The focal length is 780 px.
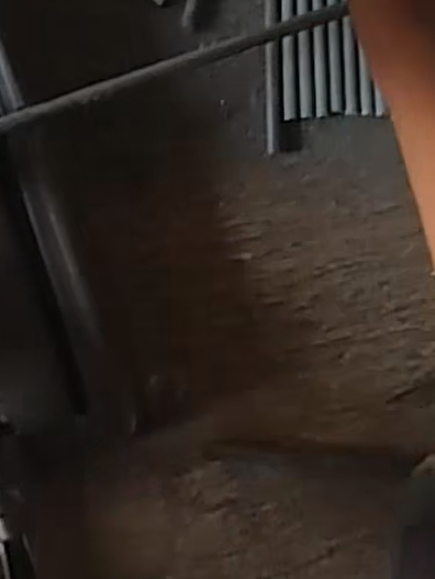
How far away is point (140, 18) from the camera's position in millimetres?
603

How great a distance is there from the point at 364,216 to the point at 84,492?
0.30 m

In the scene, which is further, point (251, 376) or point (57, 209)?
point (251, 376)

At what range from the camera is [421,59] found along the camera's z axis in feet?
1.39

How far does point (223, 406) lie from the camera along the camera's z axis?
60.6cm

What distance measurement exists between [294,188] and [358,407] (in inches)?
6.84

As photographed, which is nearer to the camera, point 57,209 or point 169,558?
point 57,209

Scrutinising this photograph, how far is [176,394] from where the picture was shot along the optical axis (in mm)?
601

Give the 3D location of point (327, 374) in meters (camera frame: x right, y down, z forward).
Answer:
(0.084, 0.064, 0.614)

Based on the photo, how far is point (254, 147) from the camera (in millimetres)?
613

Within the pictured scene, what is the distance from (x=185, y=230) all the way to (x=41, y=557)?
0.859 feet

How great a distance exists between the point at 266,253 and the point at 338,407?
12.8 centimetres

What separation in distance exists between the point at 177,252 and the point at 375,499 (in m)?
0.23

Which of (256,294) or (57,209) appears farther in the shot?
(256,294)

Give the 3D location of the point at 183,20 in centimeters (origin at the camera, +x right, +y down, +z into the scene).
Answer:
(-2.6, -21.3, 60.0)

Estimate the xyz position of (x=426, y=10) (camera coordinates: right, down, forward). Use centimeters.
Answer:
(11.5, -15.4, 42.1)

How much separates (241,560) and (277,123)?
1.086 ft

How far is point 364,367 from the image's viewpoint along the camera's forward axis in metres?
0.62

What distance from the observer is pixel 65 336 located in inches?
21.31

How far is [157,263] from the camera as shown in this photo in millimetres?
605

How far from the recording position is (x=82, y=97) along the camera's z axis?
0.53 meters
